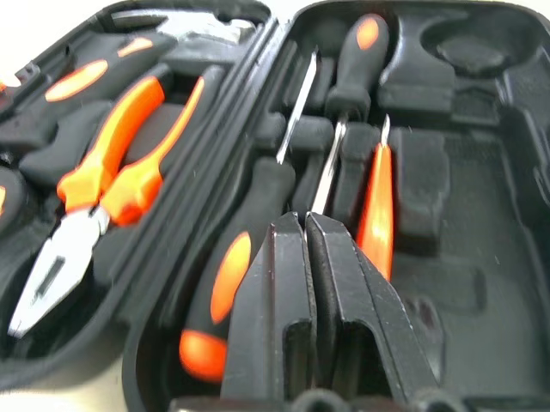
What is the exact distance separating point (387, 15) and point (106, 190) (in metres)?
0.19

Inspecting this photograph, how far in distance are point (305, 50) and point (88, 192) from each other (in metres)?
0.14

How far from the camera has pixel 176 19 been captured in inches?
8.96

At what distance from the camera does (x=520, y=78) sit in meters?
0.16

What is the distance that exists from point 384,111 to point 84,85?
6.08 inches

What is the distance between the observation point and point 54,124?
0.16 metres

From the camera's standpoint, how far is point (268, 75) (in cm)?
17.2

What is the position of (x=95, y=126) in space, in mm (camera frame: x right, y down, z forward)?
(-83, -38, 158)

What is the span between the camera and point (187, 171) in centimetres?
13.3

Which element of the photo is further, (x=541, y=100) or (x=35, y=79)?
(x=35, y=79)

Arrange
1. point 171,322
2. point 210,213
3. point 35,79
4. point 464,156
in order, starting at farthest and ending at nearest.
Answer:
point 35,79
point 464,156
point 210,213
point 171,322

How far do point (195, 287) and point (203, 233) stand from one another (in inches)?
0.75

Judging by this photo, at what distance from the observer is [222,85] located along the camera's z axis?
6.81 inches

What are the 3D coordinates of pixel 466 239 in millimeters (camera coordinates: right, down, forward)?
(75, 12, 131)

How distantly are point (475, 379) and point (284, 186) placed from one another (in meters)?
0.09

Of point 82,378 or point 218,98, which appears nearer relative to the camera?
point 82,378

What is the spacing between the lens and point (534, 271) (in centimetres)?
12.1

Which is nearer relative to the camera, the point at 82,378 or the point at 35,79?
the point at 82,378

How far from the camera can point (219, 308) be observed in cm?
10.3

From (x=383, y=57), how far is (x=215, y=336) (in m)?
0.17

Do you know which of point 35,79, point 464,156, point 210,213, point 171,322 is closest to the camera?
point 171,322

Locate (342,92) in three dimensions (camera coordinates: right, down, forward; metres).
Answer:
(0.033, -0.055, 0.161)

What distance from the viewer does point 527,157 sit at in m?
0.14
